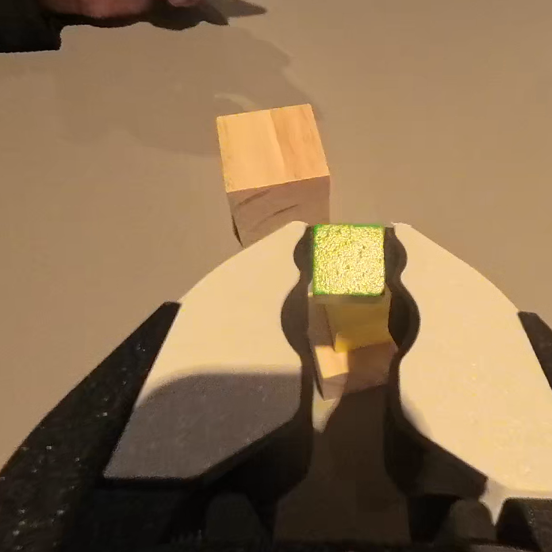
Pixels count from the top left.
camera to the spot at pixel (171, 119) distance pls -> Close to 31.9 cm.
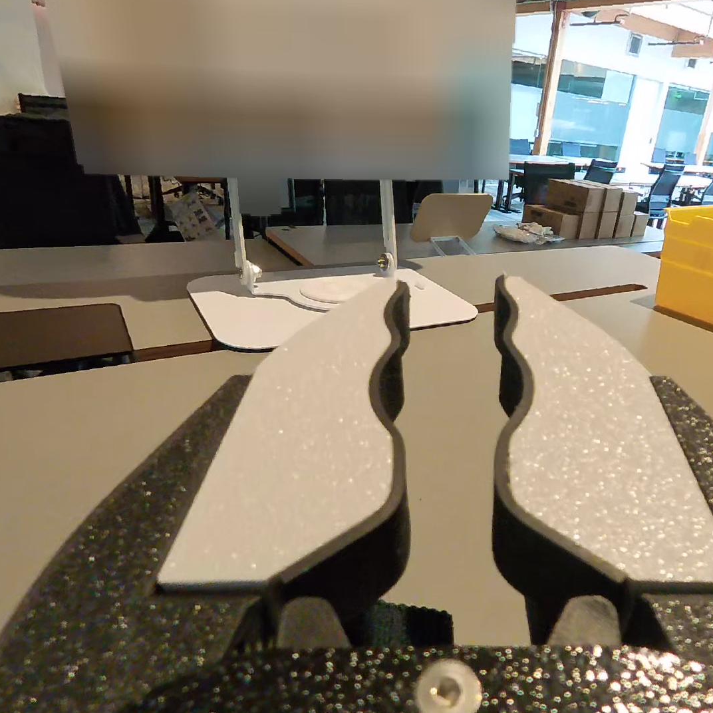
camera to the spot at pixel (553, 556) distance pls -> Close to 6.6 cm.
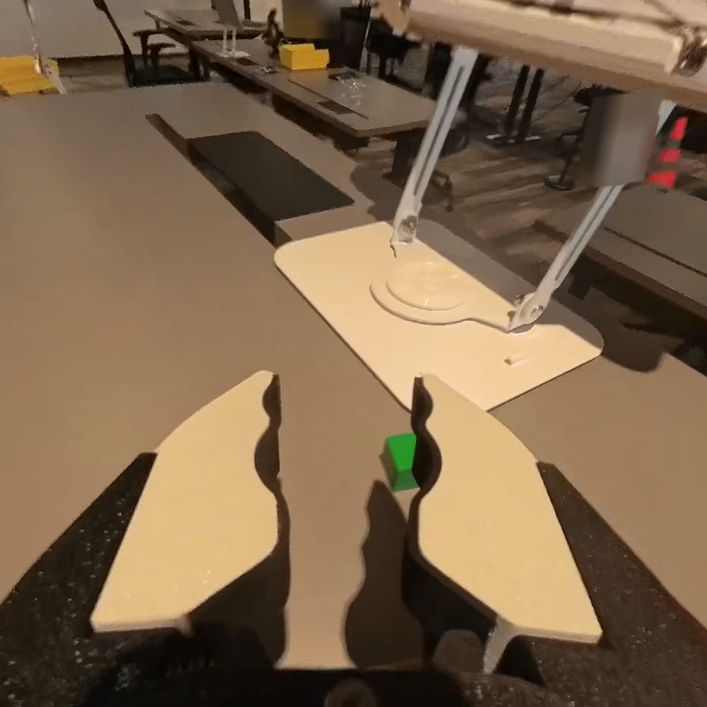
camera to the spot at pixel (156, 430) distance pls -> Close to 22.8 cm.
